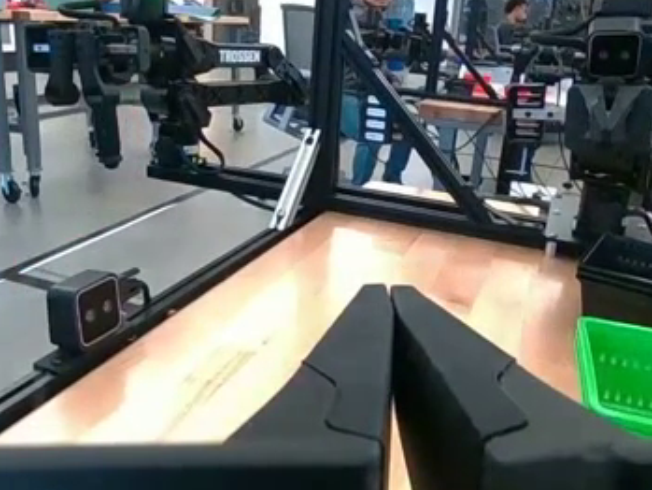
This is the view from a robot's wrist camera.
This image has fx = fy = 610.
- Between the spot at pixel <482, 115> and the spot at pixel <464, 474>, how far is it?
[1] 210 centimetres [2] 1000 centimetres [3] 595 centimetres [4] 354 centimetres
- 1
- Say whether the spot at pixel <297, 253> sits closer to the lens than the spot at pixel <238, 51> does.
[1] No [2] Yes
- 2
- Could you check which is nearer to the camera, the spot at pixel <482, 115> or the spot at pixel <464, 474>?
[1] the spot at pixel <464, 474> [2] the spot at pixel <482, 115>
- 1
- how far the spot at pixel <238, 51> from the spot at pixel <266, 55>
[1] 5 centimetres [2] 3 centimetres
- 1
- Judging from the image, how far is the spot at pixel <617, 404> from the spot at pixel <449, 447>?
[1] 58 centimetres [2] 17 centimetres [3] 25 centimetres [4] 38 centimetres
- 4
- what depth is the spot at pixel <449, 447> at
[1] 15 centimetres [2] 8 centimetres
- 2
